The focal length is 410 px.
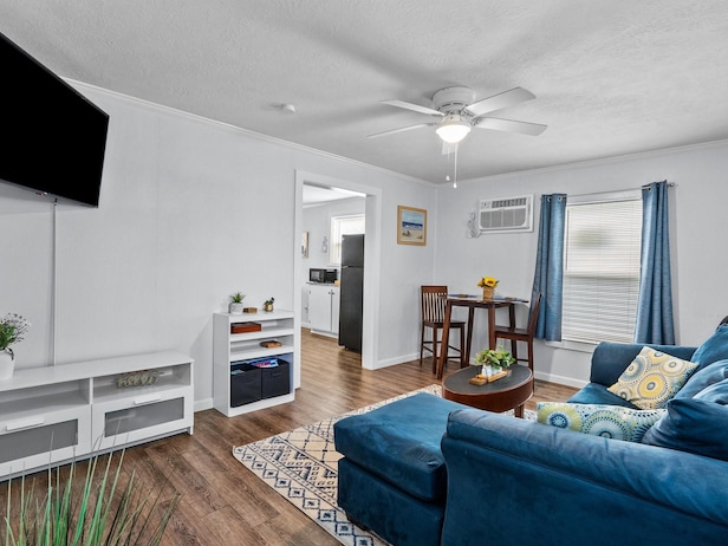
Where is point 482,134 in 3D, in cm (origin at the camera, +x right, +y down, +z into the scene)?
(102, -119, 356)

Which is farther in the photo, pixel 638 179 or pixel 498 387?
pixel 638 179

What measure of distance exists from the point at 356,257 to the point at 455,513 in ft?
14.6

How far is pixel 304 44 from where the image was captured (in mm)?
2218

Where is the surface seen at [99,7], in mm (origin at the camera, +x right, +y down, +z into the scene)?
(-1249, -1253, 1938)

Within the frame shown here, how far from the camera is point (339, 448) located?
2011 millimetres

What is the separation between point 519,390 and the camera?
2.80 m

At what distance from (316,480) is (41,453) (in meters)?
1.59

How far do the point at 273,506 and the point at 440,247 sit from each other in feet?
13.8

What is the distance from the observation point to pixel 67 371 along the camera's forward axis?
255 centimetres

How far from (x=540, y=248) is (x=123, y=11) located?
424 cm

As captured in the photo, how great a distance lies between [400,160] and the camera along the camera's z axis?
448 centimetres

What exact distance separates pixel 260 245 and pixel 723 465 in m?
3.45

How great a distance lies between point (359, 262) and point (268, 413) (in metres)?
2.74

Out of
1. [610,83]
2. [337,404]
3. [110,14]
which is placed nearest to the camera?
[110,14]

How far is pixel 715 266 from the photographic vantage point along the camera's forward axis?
12.0 ft

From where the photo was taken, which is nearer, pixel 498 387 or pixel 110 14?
pixel 110 14

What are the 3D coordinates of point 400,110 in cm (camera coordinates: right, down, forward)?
(27, -120, 305)

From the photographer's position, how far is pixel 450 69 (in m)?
2.44

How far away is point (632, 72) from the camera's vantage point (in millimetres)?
2456

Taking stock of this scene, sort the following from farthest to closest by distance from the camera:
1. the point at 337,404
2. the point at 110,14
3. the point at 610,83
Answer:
1. the point at 337,404
2. the point at 610,83
3. the point at 110,14

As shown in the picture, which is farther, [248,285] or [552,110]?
[248,285]

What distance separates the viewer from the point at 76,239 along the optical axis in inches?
111
